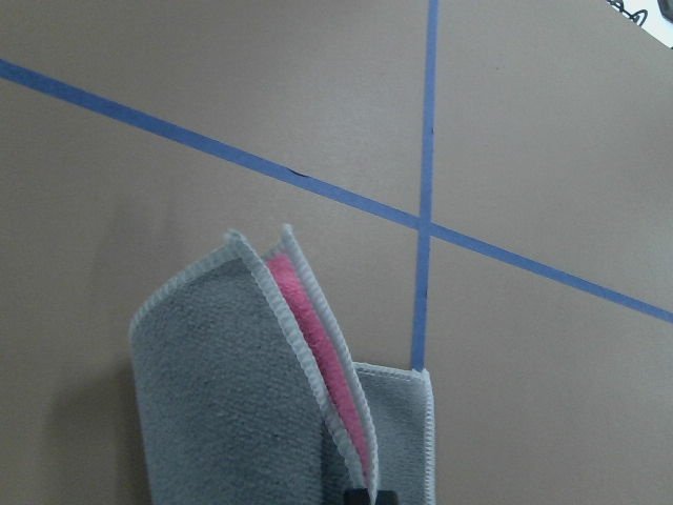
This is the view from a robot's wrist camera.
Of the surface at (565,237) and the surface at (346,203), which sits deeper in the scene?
When the surface at (565,237) and the surface at (346,203) are compared by camera distance, the farther is the surface at (565,237).
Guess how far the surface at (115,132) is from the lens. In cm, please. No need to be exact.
Measured from the camera, the surface at (115,132) is 26 centimeters away.
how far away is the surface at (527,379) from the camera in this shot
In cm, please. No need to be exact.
The scene depth at the surface at (527,379) is 34 centimeters.
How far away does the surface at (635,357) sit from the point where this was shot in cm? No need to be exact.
Seen from the camera, the surface at (635,357) lies at a depth of 40 centimeters.
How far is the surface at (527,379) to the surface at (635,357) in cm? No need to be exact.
In the real scene, the surface at (527,379) and the surface at (635,357) are separated by 13 centimeters, point to point.
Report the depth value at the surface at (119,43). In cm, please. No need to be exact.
The scene depth at the surface at (119,43) is 28 centimeters.
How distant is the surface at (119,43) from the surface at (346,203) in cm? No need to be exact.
In the real scene, the surface at (346,203) and the surface at (119,43) are separated by 16 centimeters, point to point.
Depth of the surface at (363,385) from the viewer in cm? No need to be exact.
Looking through the camera, the surface at (363,385) is about 27 centimeters away.
